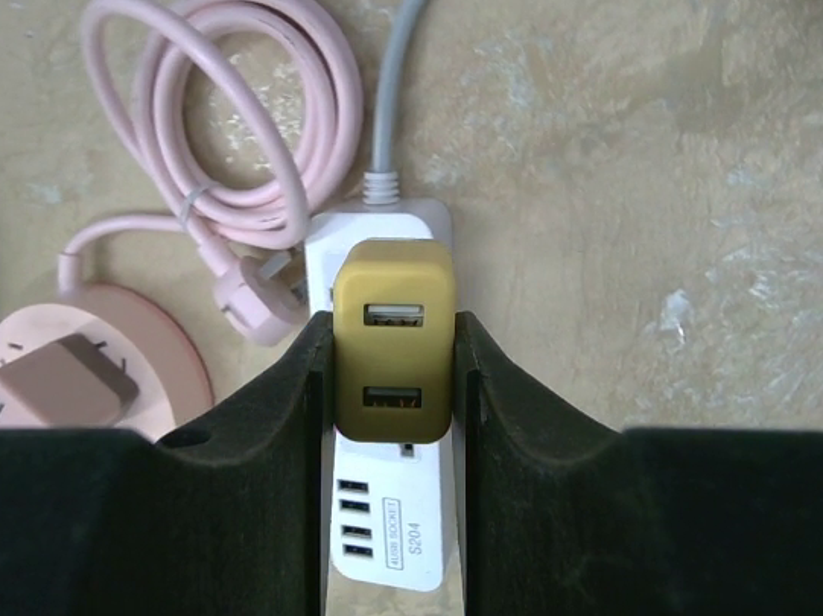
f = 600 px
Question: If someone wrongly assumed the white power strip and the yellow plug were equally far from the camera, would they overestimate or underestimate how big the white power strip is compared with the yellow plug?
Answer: underestimate

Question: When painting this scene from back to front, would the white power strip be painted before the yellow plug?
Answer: yes

